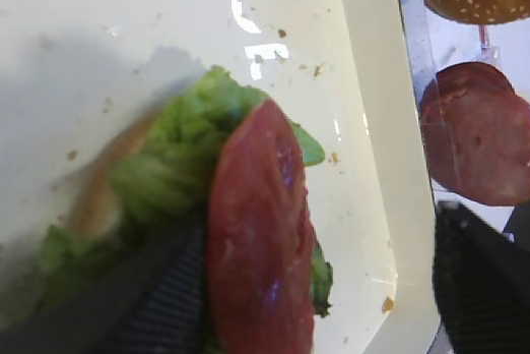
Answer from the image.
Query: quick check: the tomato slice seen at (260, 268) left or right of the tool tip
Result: left
